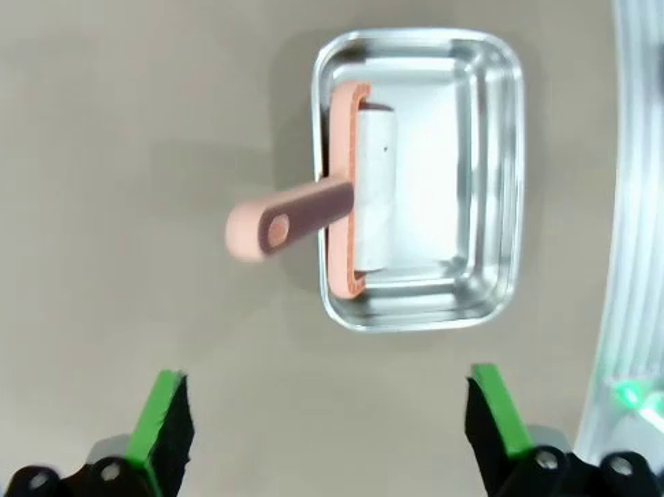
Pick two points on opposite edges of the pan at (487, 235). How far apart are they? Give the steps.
Real span ≈ 18.3 cm
Opposite edges: (418, 29), (418, 328)
Span in pixels = 328 − 29 = 299 px
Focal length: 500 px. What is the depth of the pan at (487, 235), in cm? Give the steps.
Depth = focal length × real span ÷ span in pixels = 500 × 18.3 ÷ 299 = 30.6 cm
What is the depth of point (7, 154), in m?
0.32
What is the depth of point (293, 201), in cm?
20.9
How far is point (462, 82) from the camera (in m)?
0.33
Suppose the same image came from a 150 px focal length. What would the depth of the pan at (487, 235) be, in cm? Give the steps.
Depth = focal length × real span ÷ span in pixels = 150 × 18.3 ÷ 299 = 9.2 cm
